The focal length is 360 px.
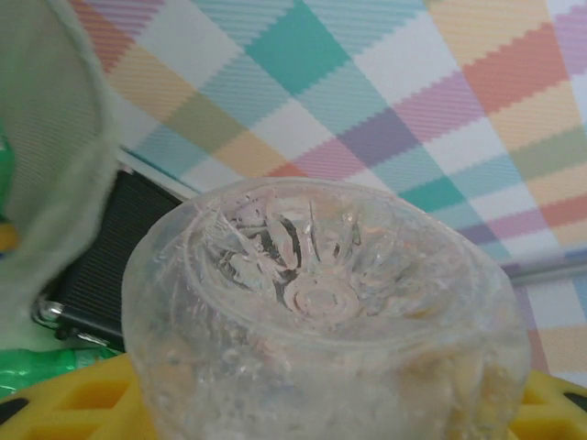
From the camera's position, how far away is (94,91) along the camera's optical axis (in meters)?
0.22

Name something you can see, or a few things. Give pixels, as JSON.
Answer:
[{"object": "clear bottle", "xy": [321, 321]}]

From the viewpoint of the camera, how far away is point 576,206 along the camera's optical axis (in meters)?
0.61

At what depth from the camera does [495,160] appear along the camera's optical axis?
530 millimetres

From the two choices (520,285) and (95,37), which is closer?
(95,37)

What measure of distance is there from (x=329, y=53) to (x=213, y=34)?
130 mm

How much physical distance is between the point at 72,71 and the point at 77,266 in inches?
9.09

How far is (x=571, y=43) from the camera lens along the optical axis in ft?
1.22

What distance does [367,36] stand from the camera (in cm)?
38.1

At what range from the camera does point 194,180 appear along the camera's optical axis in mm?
618

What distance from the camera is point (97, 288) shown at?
392 mm

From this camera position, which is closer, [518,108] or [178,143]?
[518,108]

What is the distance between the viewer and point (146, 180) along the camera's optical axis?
47.9 cm

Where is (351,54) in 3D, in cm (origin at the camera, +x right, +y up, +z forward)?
(7.1, 18.7, 40.1)

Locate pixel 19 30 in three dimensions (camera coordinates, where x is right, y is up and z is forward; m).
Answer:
(-0.171, 0.121, 0.227)

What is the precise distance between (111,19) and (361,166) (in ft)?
1.24

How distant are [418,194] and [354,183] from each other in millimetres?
115

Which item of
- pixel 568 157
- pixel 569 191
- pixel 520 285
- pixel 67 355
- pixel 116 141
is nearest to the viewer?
pixel 116 141
